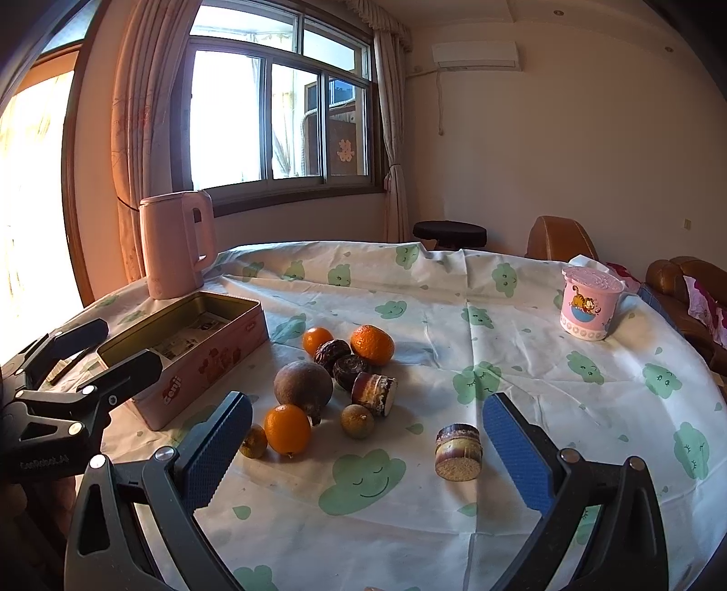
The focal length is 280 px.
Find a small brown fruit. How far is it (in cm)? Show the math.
Pixel: (357, 419)
Edges: (340, 421), (374, 421)
Size in the image = 374 - 340 = 34 px
Real size: about 2.6 cm
Distance from the camera = focal length * real size / size in the image = 280 * 2.6 / 34 = 21.4 cm
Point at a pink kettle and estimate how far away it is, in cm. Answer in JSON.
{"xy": [172, 259], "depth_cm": 46.2}
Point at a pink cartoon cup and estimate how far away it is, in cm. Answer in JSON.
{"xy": [591, 294], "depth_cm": 28.2}
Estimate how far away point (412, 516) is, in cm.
14.1
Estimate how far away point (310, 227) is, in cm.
176.3
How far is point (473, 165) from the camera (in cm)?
212.1
